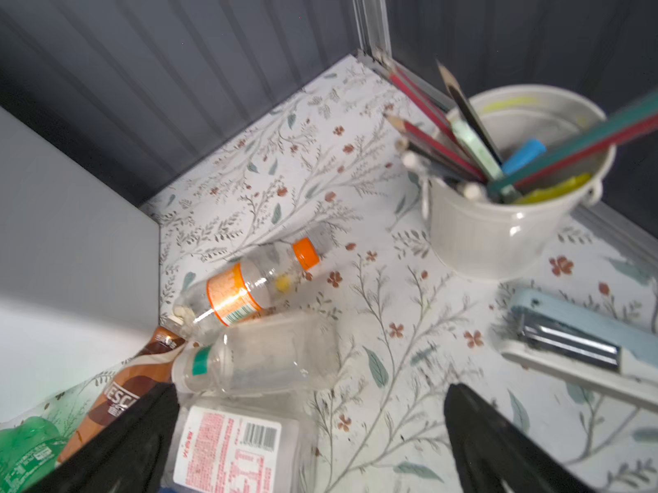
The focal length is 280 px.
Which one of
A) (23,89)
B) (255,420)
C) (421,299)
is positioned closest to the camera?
(255,420)

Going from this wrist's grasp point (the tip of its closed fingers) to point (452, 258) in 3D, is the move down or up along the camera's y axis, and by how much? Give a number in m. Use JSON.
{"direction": "up", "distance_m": 0.039}

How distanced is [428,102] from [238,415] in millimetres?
265

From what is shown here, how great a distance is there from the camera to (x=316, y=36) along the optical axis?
45.3cm

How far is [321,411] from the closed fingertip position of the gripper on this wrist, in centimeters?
18.1

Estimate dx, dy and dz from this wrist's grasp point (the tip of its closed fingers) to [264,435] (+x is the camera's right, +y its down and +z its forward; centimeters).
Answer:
(-4.3, 8.8, 11.9)

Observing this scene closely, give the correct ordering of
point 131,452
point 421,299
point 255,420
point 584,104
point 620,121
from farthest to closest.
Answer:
point 421,299, point 255,420, point 584,104, point 620,121, point 131,452

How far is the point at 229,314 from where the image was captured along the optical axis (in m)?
0.271

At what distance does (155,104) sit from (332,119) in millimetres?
276

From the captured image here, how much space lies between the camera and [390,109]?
1.261ft

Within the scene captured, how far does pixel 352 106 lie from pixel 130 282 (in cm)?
37.8

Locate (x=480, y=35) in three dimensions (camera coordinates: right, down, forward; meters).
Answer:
(0.165, -0.218, 0.311)

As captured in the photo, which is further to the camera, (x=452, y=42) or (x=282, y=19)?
(x=282, y=19)

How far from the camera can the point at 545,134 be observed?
205mm

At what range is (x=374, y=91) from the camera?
0.410 meters

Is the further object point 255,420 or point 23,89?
point 23,89

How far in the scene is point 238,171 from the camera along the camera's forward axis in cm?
43.1

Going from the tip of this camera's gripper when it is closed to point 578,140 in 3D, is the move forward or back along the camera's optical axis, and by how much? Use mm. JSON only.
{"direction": "forward", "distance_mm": 43}

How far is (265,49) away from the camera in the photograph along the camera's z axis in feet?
1.416

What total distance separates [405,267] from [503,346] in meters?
0.101

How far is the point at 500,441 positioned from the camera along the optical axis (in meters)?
0.071

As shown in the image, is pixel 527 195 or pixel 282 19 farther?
pixel 282 19

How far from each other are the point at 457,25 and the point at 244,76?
314mm

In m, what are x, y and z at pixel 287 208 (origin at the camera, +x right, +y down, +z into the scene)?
(-0.058, -0.048, 0.366)

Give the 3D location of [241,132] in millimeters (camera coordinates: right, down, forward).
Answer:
(-165, -200, 501)

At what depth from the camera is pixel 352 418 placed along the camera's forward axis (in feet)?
0.797

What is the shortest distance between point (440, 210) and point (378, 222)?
10.9cm
